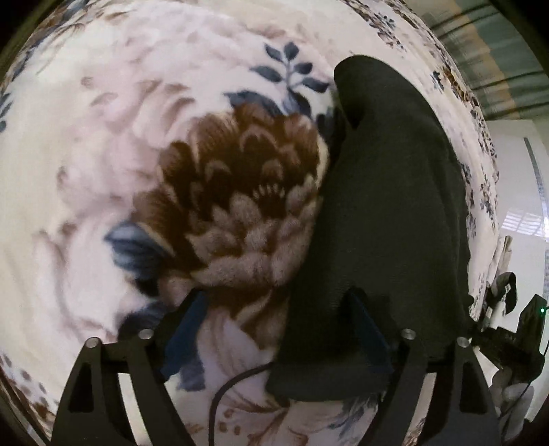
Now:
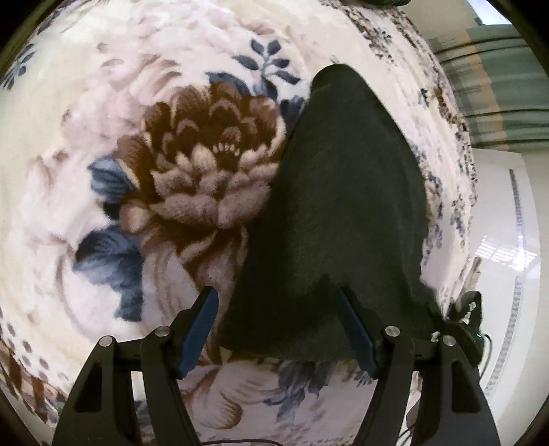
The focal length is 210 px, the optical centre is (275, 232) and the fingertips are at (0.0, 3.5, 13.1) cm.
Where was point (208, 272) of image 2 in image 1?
[267, 329]
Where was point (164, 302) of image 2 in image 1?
[227, 365]
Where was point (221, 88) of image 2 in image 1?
[247, 112]
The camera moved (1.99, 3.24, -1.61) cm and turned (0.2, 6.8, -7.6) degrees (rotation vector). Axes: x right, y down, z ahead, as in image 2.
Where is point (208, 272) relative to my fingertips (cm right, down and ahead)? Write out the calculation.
In image 1: (267, 329)
Lens distortion: too large to triangulate
Depth ~ 13.4 cm
Right of the camera ~ -4.5 cm
Down from the camera ~ 2.7 cm
From the fingertips = (right, down, depth) - fingertips = (-4.5, 2.7, 13.4) - (0.0, 3.5, 13.1) = (-4.5, -0.8, 0.3) cm
Would closing now pinch that exact spot? maybe
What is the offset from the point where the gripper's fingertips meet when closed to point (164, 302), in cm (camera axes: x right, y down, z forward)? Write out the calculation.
In image 1: (227, 365)
Lens distortion: too large to triangulate
Depth ~ 11.8 cm
Right of the camera ~ -7.2 cm
Down from the camera ~ 4.5 cm
From the fingertips = (right, down, depth) - fingertips = (-7.2, 4.5, 11.8) - (0.0, 3.5, 13.1) = (-7.2, 1.0, -1.3) cm
Would closing now pinch that exact spot? no
